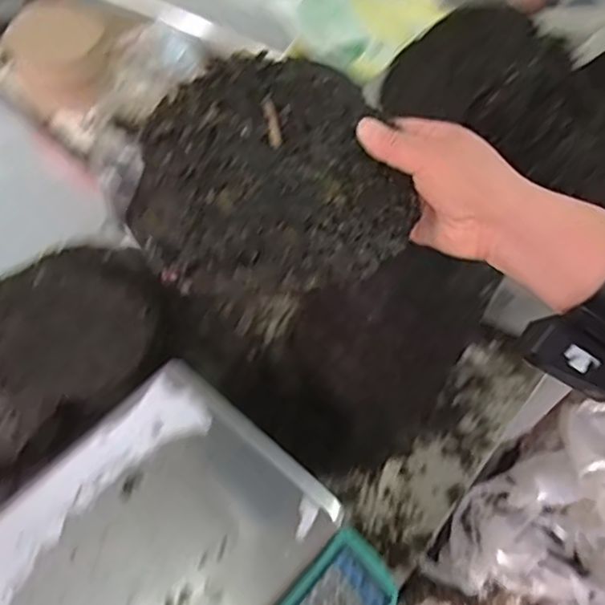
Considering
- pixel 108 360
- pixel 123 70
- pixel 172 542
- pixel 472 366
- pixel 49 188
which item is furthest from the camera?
pixel 123 70

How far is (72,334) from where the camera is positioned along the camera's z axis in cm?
74.9

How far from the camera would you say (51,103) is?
1.07 m

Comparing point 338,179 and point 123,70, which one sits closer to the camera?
point 338,179

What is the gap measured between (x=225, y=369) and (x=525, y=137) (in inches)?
18.54

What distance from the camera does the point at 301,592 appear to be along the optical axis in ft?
1.83

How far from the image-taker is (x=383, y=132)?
44.1cm

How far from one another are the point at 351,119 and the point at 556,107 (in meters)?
0.34

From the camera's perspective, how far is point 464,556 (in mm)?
1267

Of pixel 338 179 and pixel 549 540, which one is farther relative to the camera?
pixel 549 540

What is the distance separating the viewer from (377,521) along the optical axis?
75.9cm

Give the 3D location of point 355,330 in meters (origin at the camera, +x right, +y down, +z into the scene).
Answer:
(0.059, 0.032, 0.712)

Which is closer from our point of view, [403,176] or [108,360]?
[403,176]

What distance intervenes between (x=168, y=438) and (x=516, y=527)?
0.95 meters

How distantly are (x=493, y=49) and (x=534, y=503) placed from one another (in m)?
0.99

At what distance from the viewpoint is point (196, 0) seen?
1399 millimetres

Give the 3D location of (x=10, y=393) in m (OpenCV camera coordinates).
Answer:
(-0.341, 0.106, 0.740)

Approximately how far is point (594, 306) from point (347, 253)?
6.44 inches

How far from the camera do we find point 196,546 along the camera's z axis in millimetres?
556

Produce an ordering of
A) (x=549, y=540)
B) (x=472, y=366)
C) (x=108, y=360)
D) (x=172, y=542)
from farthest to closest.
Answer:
(x=549, y=540)
(x=472, y=366)
(x=108, y=360)
(x=172, y=542)

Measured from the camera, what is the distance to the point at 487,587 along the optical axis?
1.28m

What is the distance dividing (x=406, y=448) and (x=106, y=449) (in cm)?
38.4

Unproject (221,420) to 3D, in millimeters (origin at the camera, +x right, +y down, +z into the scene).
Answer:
(-79, 114, 617)
